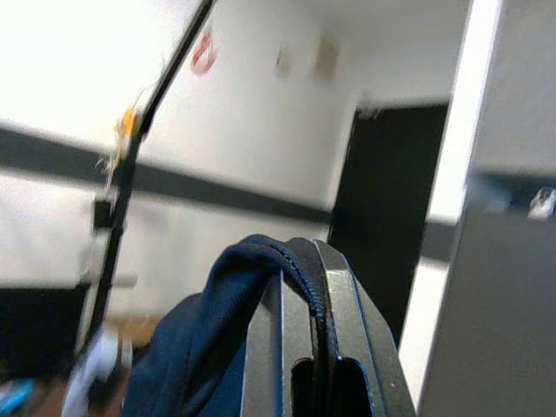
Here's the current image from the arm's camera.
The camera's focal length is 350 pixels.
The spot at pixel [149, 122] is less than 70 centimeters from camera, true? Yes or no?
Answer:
no
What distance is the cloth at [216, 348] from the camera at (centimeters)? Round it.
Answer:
~10 centimeters
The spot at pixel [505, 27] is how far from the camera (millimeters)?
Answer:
~868 millimeters
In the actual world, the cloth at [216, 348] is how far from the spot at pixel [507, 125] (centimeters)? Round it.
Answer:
~96 centimeters
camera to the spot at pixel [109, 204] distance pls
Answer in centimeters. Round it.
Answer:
~120 centimeters
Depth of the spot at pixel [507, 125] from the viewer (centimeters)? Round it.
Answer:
~84 centimeters
